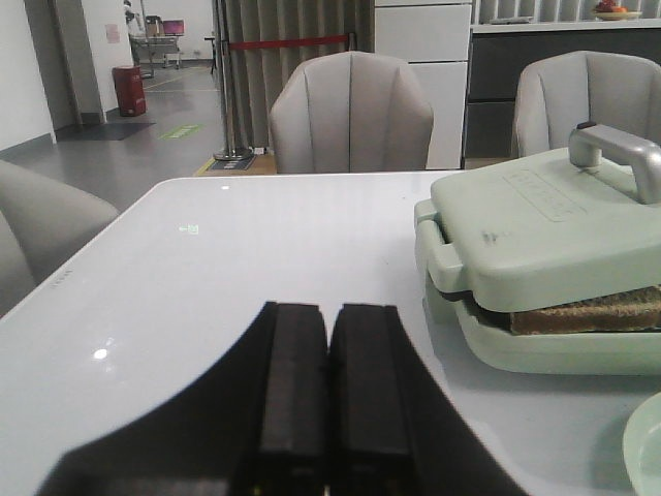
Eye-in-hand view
- range to the spot at pixel (496, 407): 0.364 m
- camera depth of the spot at pixel (383, 302): 0.506 m
- the spot at pixel (420, 353) depth from viewpoint: 0.424 m
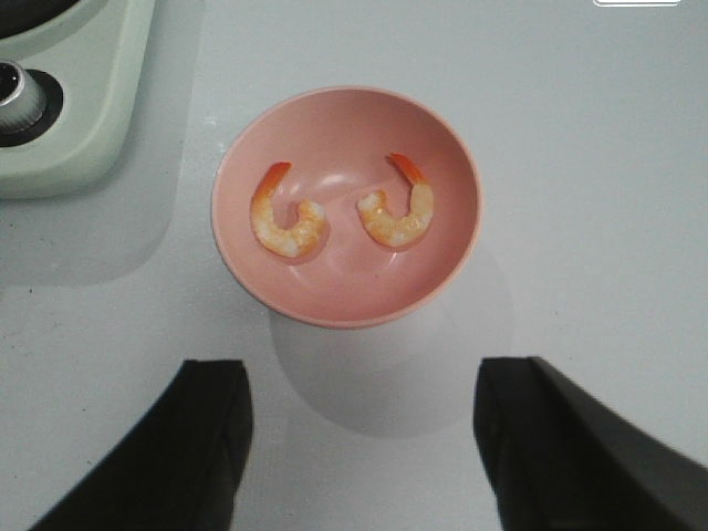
- range to the spot at pixel (215, 284): 0.321 m
- camera depth of the spot at pixel (608, 264): 0.317 m
- the spot at pixel (682, 102) depth from viewpoint: 0.360 m
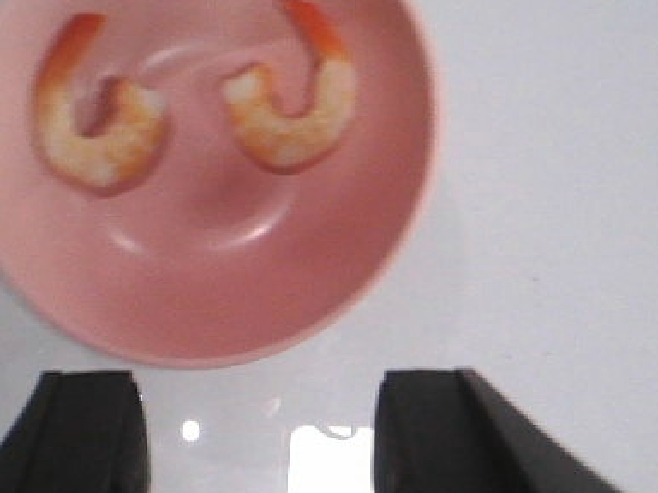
- range to the spot at pixel (23, 7): 0.234 m
- camera depth of the spot at pixel (628, 182): 0.311 m
- the spot at pixel (103, 452) depth from viewpoint: 0.091 m
